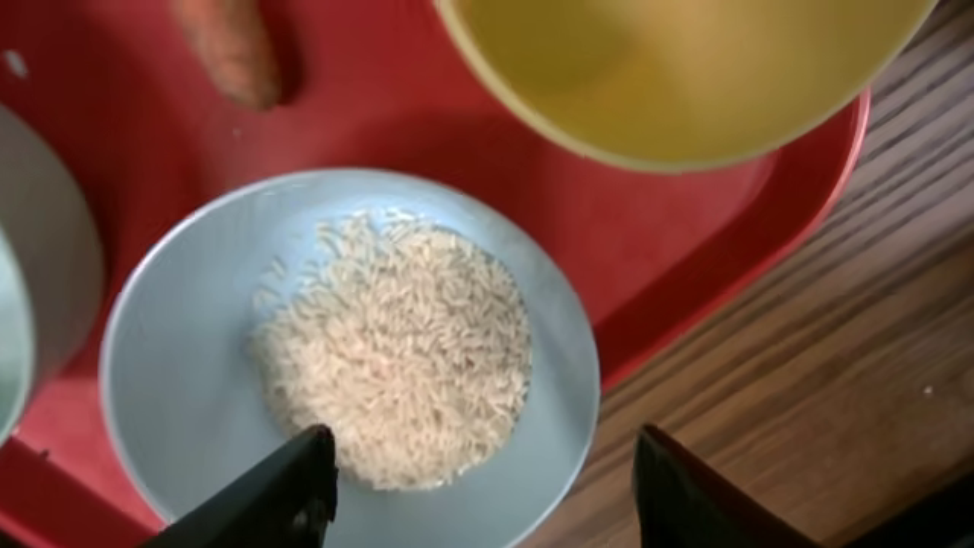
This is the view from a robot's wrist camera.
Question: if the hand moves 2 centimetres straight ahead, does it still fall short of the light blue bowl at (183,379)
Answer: yes

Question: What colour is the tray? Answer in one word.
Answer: Red

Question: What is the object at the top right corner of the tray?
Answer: It is a yellow bowl, partly cut off by the top edge of the photo.

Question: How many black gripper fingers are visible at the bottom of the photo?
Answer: Two gripper fingers

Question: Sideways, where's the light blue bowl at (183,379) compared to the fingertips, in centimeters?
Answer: 8.5 centimetres left

